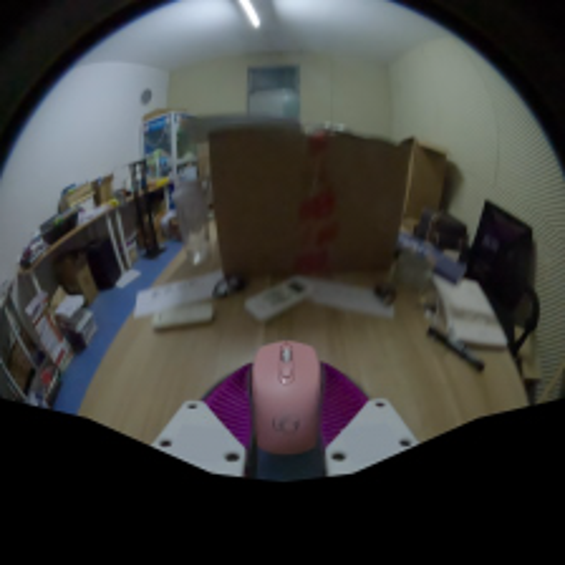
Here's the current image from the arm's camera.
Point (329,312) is 0 mm above the table.
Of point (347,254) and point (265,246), point (347,254) is lower.
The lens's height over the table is 265 mm.
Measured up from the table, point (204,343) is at 0 mm.
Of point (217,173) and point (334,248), point (217,173) is higher.
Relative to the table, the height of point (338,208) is 154 mm.
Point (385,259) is 31 mm above the table.
